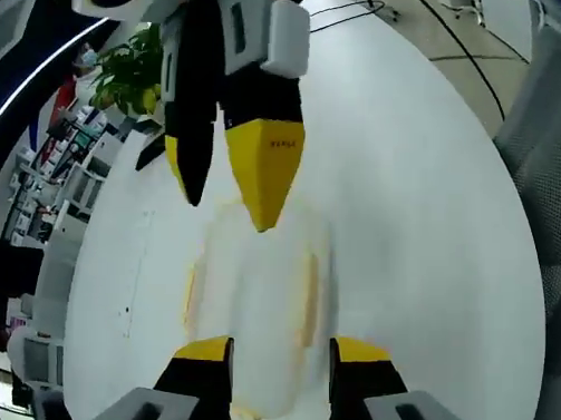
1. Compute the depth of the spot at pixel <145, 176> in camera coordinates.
~55.5cm
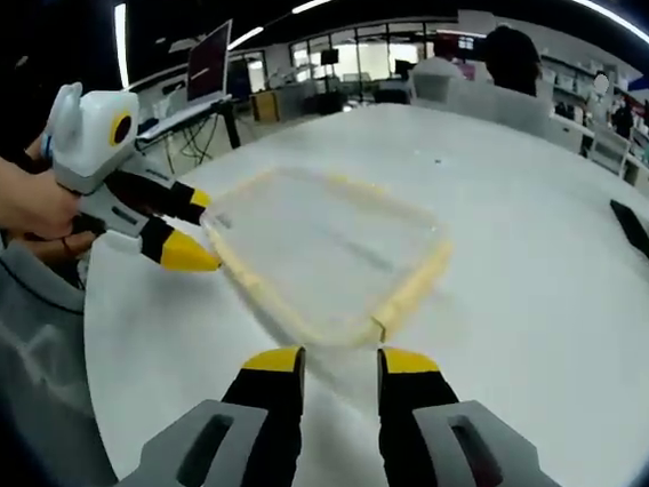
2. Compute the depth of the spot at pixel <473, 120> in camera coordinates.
~65.7cm
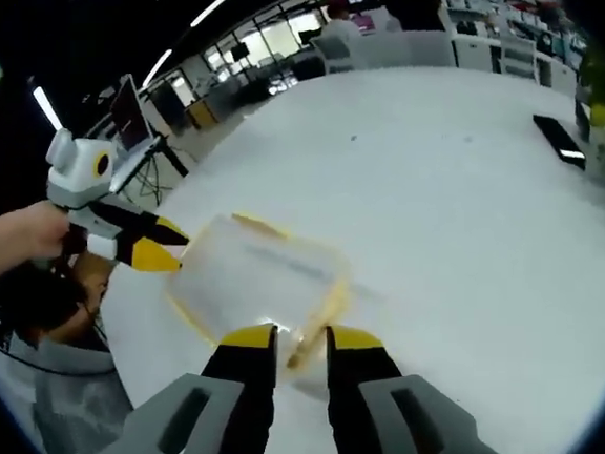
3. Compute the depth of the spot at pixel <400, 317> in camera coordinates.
~16.9cm
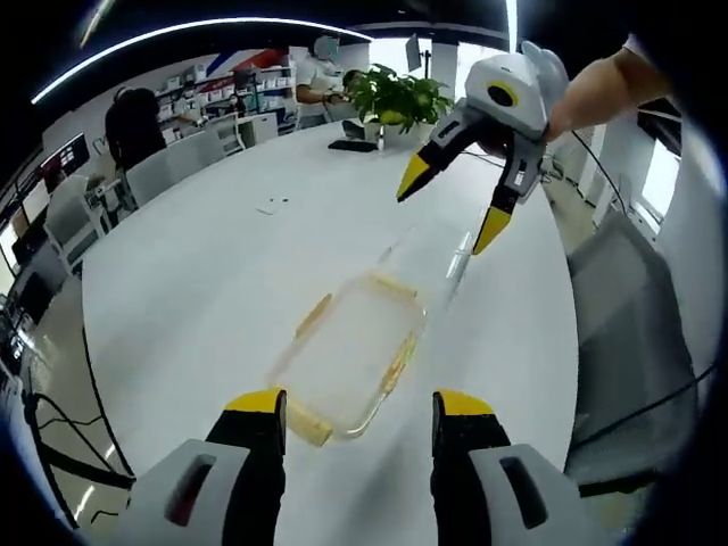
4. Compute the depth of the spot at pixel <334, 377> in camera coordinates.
~22.1cm
